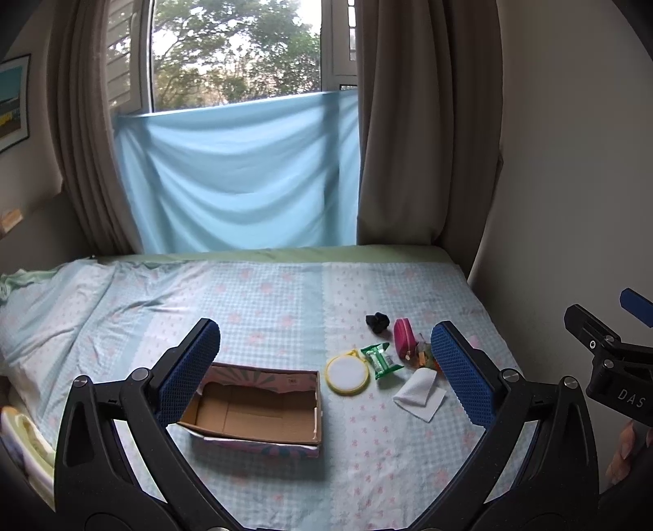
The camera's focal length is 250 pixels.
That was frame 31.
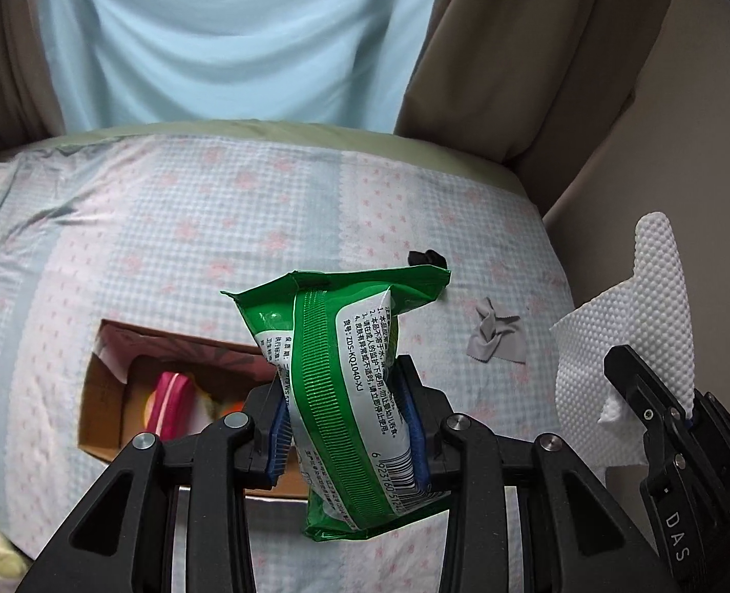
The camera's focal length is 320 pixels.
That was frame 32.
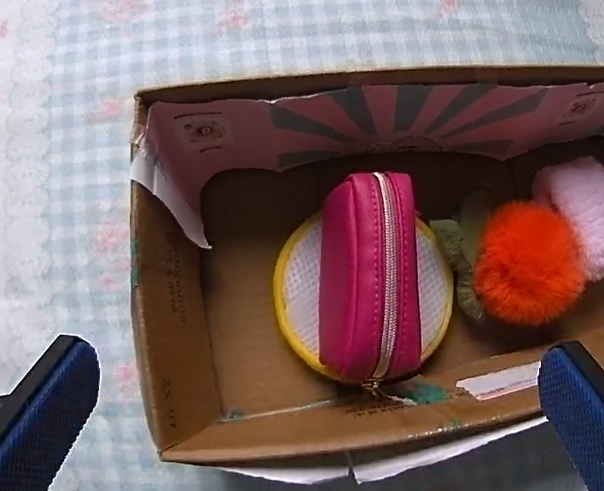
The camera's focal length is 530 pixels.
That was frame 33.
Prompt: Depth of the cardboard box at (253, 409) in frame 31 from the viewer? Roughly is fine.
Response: 49 centimeters

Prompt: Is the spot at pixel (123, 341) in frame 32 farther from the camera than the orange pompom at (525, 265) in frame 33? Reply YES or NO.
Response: YES

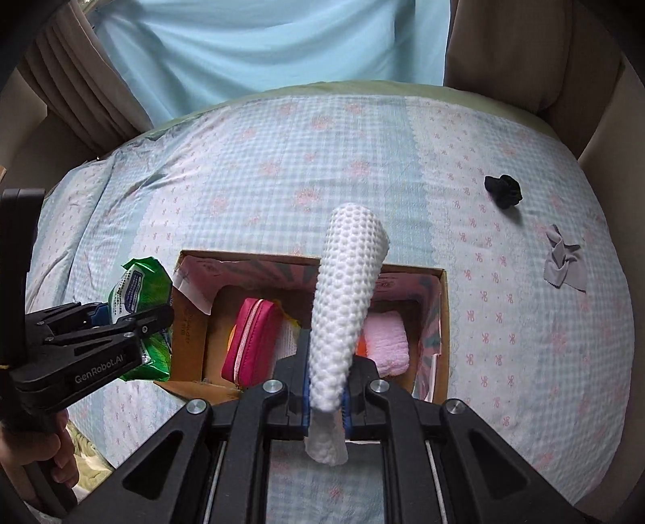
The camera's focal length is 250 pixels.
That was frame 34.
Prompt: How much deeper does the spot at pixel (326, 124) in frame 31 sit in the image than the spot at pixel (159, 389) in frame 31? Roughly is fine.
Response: 91 centimeters

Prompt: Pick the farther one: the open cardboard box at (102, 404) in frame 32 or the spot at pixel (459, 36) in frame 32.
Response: the spot at pixel (459, 36) in frame 32

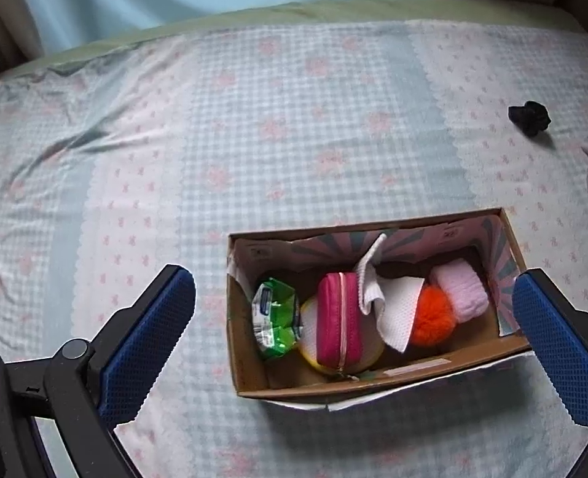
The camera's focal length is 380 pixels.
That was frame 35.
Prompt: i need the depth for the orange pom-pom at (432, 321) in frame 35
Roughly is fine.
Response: 38 centimeters

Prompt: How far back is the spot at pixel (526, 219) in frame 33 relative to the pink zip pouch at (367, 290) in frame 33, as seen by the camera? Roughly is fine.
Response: 4 centimeters

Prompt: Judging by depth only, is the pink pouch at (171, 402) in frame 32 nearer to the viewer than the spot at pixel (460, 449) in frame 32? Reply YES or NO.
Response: NO

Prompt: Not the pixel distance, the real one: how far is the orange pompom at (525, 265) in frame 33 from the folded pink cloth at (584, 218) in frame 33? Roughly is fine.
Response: 6 centimeters

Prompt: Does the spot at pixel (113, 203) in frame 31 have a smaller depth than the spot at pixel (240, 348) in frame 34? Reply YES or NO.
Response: NO

